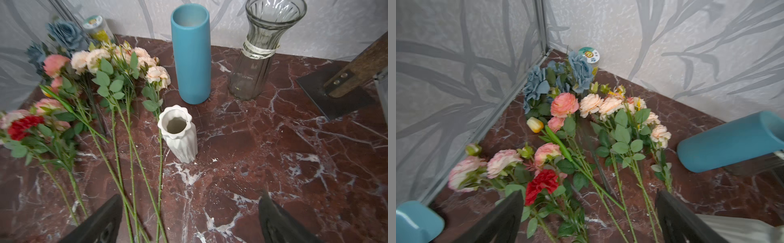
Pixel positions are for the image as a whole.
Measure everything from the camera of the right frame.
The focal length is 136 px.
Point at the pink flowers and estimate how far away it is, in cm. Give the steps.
Location: (607, 105)
Opposite edges: (600, 113), (620, 99)
Span in the image = √((620 - 600)² + (113 - 99)²) = 24 px
Actual span ≈ 6.5 cm
Depth = focal length × actual span / span in the image = 136 × 6.5 / 24 = 36.8 cm
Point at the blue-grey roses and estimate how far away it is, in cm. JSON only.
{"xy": [539, 84], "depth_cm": 36.6}
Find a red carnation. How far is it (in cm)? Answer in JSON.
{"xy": [543, 184], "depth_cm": 25.5}
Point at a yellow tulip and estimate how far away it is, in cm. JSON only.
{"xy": [535, 124], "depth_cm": 36.6}
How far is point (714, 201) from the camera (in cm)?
40.0
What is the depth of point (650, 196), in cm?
37.8
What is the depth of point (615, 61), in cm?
55.2
